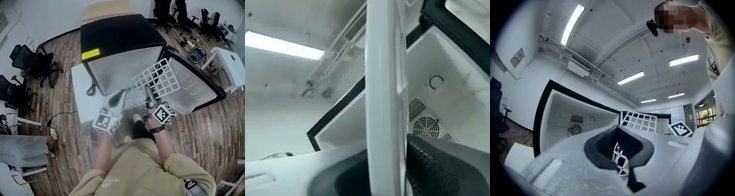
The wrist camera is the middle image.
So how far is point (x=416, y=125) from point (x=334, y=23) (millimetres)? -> 2867 millimetres
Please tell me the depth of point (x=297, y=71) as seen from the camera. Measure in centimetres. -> 314.2 centimetres
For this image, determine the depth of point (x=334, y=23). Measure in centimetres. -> 269.6 centimetres
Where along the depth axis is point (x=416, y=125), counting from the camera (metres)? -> 0.447 metres
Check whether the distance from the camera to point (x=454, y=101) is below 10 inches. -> no
